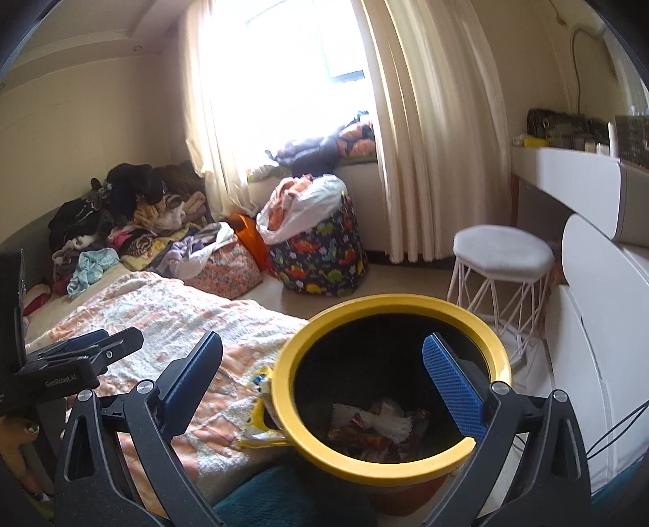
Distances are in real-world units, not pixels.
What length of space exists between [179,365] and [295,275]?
123.5 cm

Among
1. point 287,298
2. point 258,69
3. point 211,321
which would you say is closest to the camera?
point 211,321

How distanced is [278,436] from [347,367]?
17.1 centimetres

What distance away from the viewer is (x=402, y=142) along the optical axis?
39.91 inches

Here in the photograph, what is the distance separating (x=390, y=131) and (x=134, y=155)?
2407mm

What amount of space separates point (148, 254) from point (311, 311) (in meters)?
1.20

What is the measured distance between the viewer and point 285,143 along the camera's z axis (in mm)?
1694

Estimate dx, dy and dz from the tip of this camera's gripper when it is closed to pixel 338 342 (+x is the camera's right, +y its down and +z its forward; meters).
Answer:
(0.020, 0.071, 0.212)

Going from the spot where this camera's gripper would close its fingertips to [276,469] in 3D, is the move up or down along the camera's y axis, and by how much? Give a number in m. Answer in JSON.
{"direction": "down", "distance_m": 0.162}

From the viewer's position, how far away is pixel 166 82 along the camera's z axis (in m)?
1.70

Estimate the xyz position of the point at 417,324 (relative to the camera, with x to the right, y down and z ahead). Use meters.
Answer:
(0.137, 0.085, 0.335)

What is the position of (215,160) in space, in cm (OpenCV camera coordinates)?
(-77.8, -76.5, 156.2)

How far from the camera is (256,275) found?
160.9cm

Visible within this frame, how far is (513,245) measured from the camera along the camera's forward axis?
1.906 ft

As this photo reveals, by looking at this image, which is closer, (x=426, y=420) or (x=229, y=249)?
(x=426, y=420)

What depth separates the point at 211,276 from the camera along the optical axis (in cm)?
135.0

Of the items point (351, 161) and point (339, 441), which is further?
point (351, 161)

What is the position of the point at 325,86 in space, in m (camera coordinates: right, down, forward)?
(0.019, -1.580, 1.781)

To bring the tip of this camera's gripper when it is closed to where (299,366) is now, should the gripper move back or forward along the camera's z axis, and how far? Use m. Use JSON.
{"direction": "forward", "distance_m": 0.153}

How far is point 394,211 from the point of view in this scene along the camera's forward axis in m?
1.17

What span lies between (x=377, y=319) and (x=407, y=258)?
1096 mm

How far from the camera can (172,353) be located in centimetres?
33.8

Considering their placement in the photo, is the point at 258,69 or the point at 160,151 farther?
the point at 160,151

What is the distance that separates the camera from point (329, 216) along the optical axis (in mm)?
1134

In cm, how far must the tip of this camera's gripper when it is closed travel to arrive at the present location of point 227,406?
21.3

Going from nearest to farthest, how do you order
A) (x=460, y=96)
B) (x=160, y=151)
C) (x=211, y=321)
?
(x=211, y=321), (x=460, y=96), (x=160, y=151)

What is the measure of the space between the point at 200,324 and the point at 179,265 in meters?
1.05
